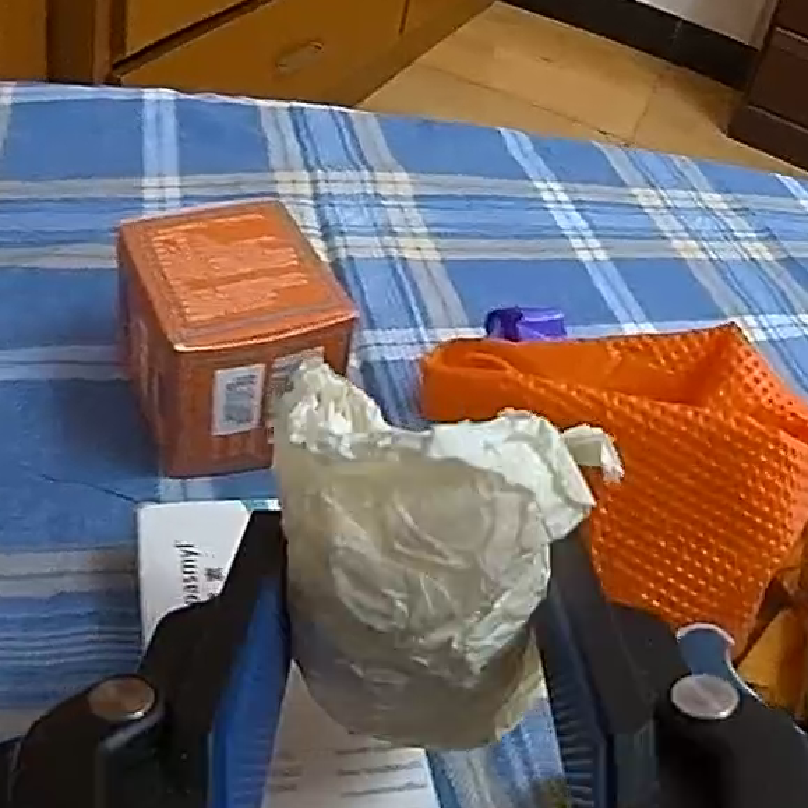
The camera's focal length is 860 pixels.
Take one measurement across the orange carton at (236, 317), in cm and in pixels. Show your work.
Real size ≈ 6.5 cm
Endpoints: (219, 206), (260, 467)
Size in pixels = sqrt((260 - 219)^2 + (467 - 206)^2) = 264 px
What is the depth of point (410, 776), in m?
0.137
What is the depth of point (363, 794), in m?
0.133
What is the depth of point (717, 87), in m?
2.071
